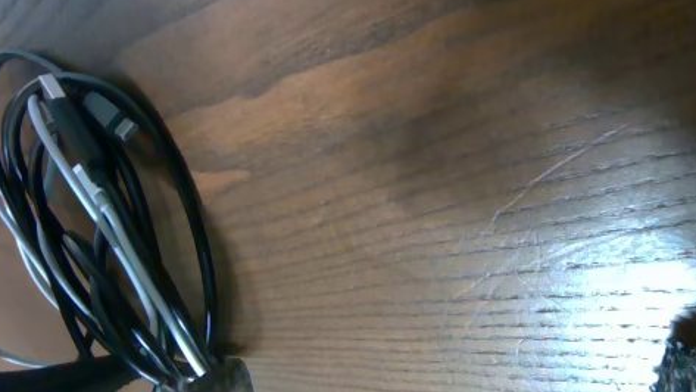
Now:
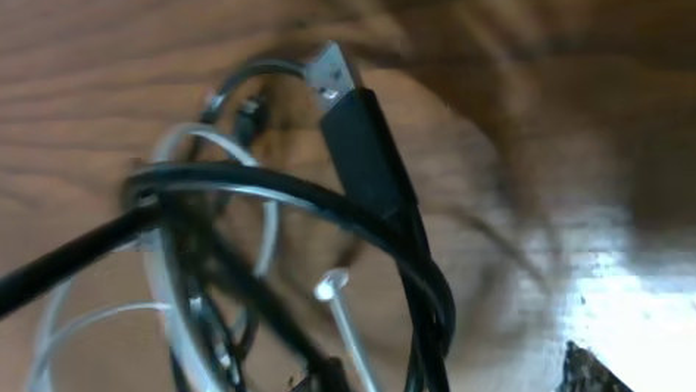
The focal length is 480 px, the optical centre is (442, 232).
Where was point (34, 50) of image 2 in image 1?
out of view
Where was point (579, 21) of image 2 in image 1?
[158, 144]
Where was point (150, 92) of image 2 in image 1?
hidden
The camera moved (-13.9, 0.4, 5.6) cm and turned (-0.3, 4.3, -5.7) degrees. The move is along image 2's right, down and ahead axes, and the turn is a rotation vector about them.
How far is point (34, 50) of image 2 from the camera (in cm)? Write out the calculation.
In image 1: out of view, so can't triangulate
Depth ~ 21.8 cm
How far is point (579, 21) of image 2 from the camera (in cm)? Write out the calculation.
In image 1: (158, 144)
Lens distortion: small
Corrected for the turn = (158, 144) rotated by (0.3, -4.3, 5.7) degrees = (118, 106)
Parallax in x = 118 - 579 = -461 px
Pixels from centre = 118 - 442 = -324 px
Depth = (focal length * move right - pixels from centre * move ahead) / parallax = (480 * (-13.9) - (-324) * 5.6) / (-461) = (-6672 - (-1814.4)) / (-461) = -4857.6 / (-461) = 10.5 cm
